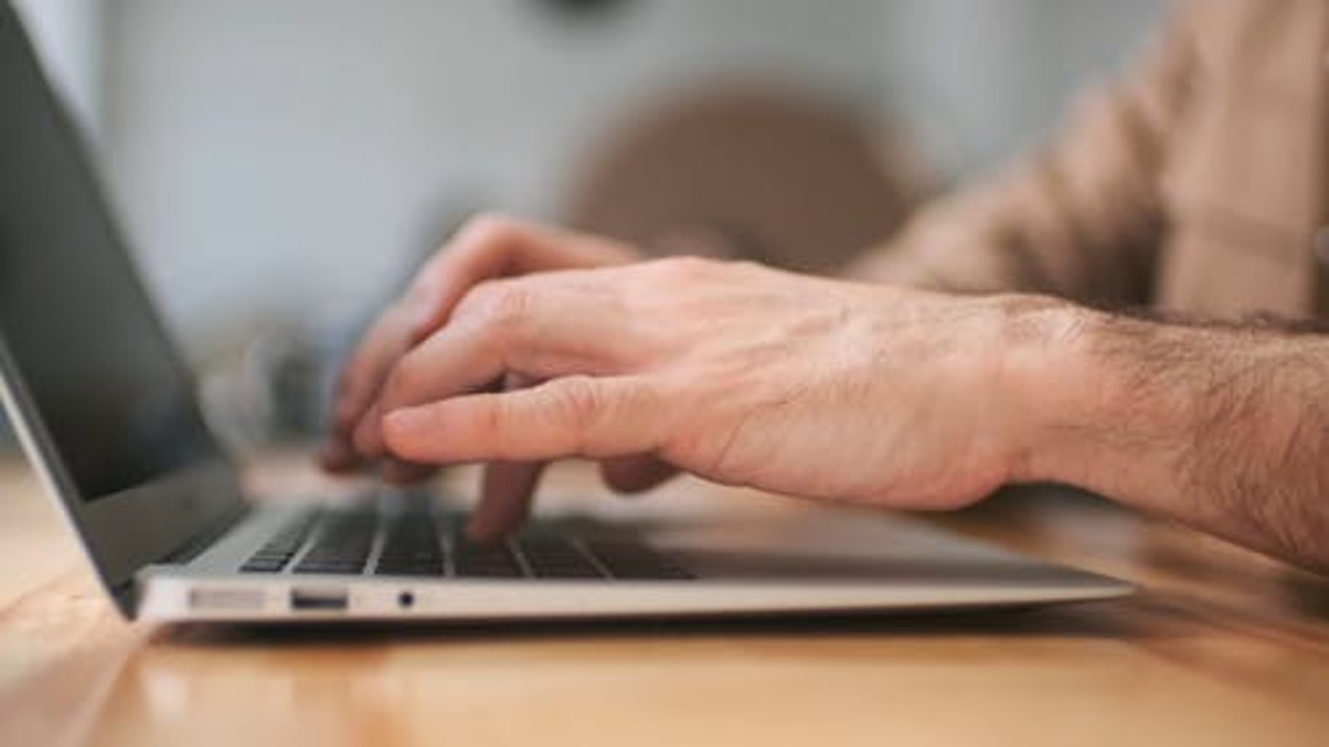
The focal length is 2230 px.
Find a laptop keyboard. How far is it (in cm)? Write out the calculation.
Pixel: (447, 551)
Endpoints: (251, 556), (687, 572)
Size in pixels = sqrt((687 - 251)^2 + (572 - 556)^2) = 436 px
True size: about 10.2 cm
Distance from the camera = focal length * true size / size in pixels = 2230 * 10.2 / 436 = 52.2 cm
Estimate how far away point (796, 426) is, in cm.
50.3
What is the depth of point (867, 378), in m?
0.507
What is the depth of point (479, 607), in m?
0.453
